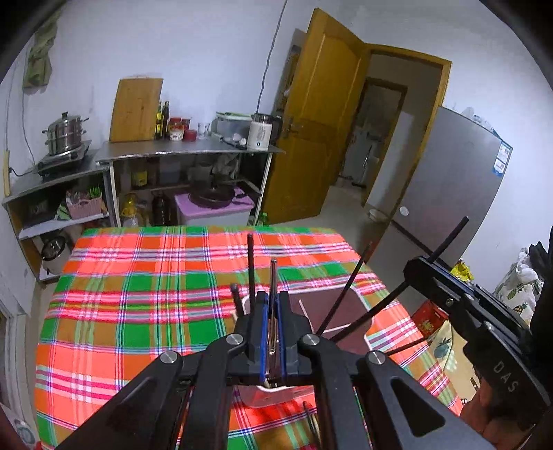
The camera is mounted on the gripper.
Operator: closer to camera: the spot at pixel (213,359) or the spot at pixel (134,361)? Answer in a sentence.
Robot: Between the spot at pixel (213,359) and the spot at pixel (134,361), the one closer to the camera is the spot at pixel (213,359).
Operator: What depth would a depth sensor at the camera report for the spot at pixel (377,361) (millimeters)? Answer in a sentence.
Robot: The distance from the camera to the spot at pixel (377,361) is 61 mm.
Operator: From this vantage point, how far off is the spot at pixel (218,287) (millimeters)? Answer in a sentence.
Robot: The spot at pixel (218,287) is at a depth of 365 mm.
Operator: Give the depth of the spot at pixel (283,85) relative to the camera. In millimeters, please. Answer in a sentence.
Robot: From the lens, the spot at pixel (283,85) is about 1475 mm away.
